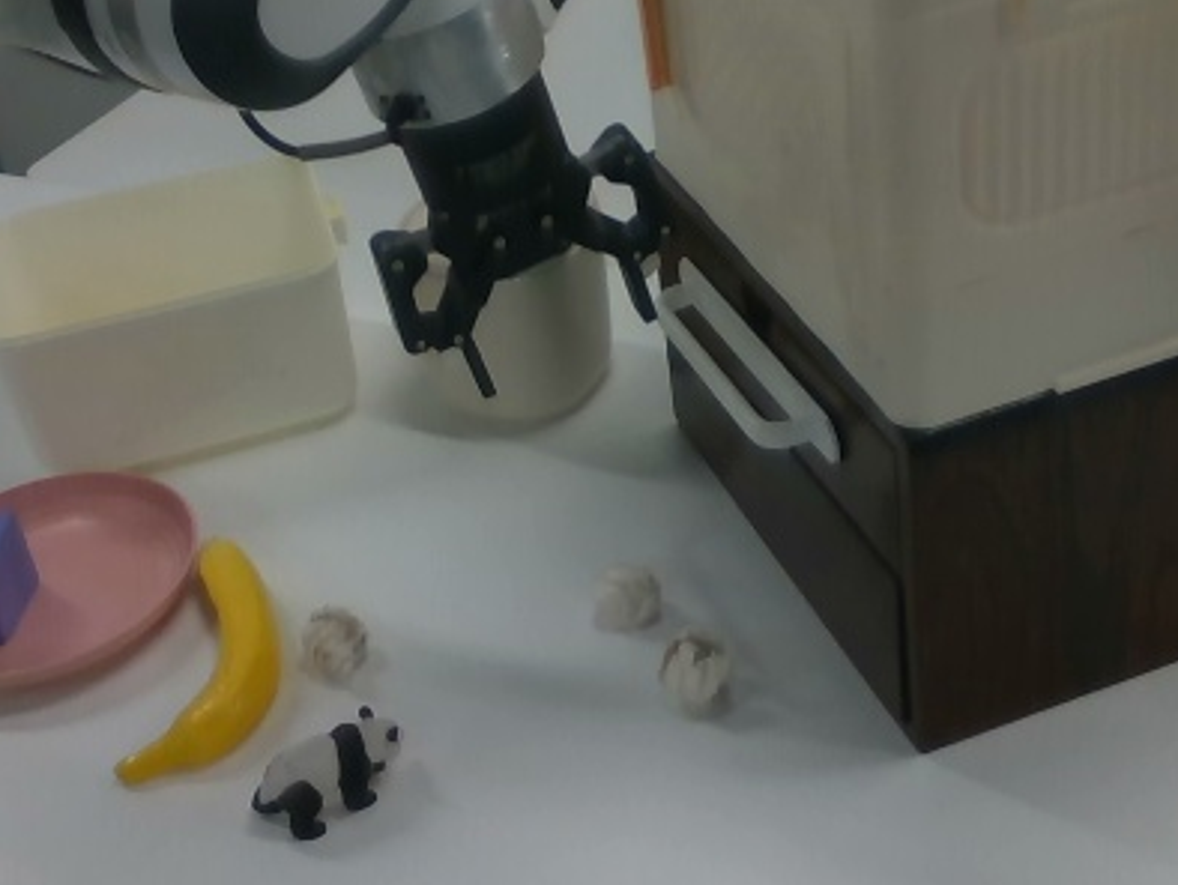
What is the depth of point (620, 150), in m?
0.880
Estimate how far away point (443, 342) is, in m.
0.906
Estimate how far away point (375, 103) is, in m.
0.819
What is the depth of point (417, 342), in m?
0.895
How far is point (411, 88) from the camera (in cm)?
79.7
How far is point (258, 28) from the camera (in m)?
0.695
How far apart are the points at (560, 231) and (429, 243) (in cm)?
6.4
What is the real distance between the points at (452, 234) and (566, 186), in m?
0.060
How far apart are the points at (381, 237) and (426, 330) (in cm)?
5.1
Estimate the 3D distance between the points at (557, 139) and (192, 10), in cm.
21.3
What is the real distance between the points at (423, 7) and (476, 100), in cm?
5.1
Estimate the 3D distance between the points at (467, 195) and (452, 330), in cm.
8.6
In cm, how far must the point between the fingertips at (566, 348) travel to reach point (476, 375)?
5.3
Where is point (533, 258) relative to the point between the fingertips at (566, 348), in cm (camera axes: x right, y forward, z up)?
-1.6, -4.8, 4.4
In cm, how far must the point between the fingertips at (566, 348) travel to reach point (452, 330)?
7.1
